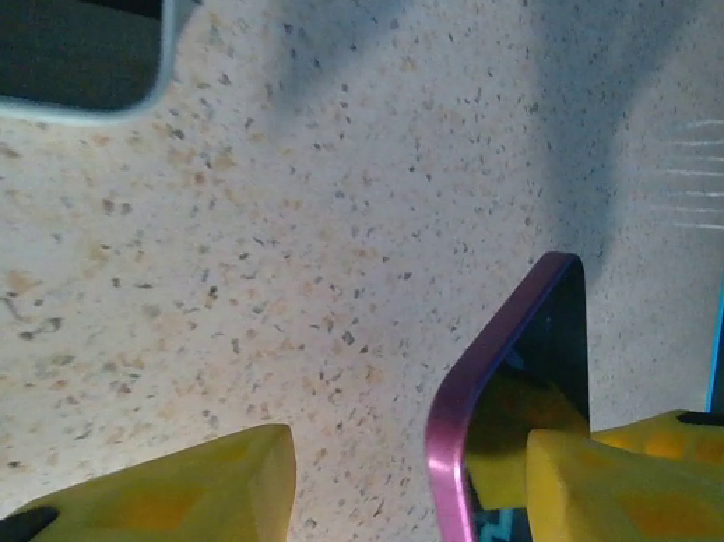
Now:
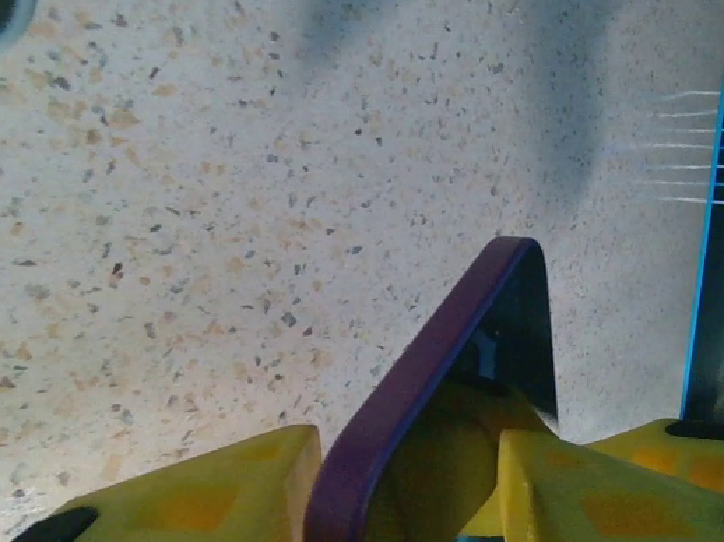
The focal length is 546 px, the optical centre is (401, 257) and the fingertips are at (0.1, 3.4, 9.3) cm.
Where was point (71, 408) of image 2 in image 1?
[172, 412]
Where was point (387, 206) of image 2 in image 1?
[435, 235]
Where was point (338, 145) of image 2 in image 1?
[395, 182]
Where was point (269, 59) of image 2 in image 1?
[339, 107]
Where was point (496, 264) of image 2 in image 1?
[542, 278]
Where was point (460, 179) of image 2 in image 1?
[498, 210]
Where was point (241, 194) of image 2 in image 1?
[313, 226]
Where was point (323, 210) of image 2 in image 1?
[380, 240]
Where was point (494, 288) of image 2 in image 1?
[535, 304]
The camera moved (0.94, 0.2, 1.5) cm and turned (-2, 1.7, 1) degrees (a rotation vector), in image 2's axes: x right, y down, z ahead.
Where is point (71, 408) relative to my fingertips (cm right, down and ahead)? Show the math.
Match in image 1: (172, 412)
Lens distortion: small
Corrected for the turn = (172, 412) rotated by (2, -1.7, -1) degrees = (158, 398)
Parallax in x = 158 - 71 = 87 px
Pixels from centre = 158 - 401 = -243 px
Depth = (focal length · move right - pixels from centre · move ahead) / parallax = (546 · 0.94 - (-243) · 1.5) / 87 = (513.24 - (-364.5)) / 87 = 877.74 / 87 = 10.1 cm
Right of the camera = (x - centre x) · depth / focal length = (71 - 401) · 10.1 / 546 = -6.1 cm
Down from the camera = (y - centre y) · depth / focal length = (408 - 257) · 10.1 / 546 = 2.8 cm
Offset = (right, down, depth) - fingertips = (-6.1, 2.8, 10.1) - (0.1, 3.4, 9.3) = (-6.2, -0.6, 0.8) cm
Is that point where the fingertips would close? no
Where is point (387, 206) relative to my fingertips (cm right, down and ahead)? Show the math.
Match in image 1: (435, 235)
Lens distortion: small
Corrected for the turn = (435, 235) rotated by (2, -1.7, -1) degrees = (418, 215)
Parallax in x = 418 - 387 = 31 px
Pixels from centre = 418 - 401 = 17 px
Depth = (focal length · move right - pixels from centre · move ahead) / parallax = (546 · 0.94 - 17 · 1.5) / 31 = (513.24 - 25.5) / 31 = 487.74 / 31 = 15.7 cm
Right of the camera = (x - centre x) · depth / focal length = (387 - 401) · 15.7 / 546 = -0.4 cm
Down from the camera = (y - centre y) · depth / focal length = (206 - 257) · 15.7 / 546 = -1.5 cm
Offset = (right, down, depth) - fingertips = (-0.4, -1.5, 15.7) - (0.1, 3.4, 9.3) = (-0.5, -4.9, 6.4) cm
Is that point where the fingertips would close? no
